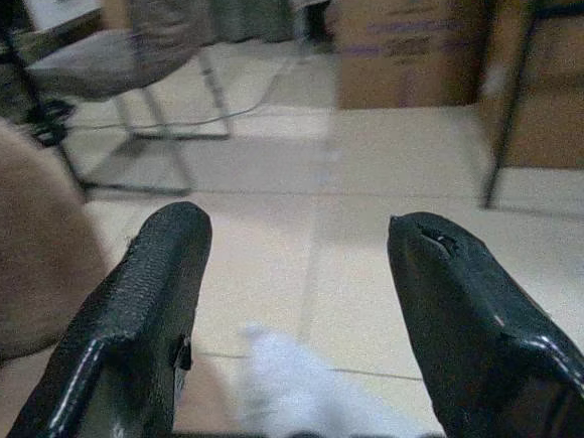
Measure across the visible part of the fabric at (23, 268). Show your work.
Real size ≈ 22.4 cm
Opposite edges: (23, 137), (23, 354)
Apparent size = 354 − 137 = 217 px
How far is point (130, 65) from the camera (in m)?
1.069
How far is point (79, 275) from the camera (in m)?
0.442
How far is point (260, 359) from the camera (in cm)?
42.1
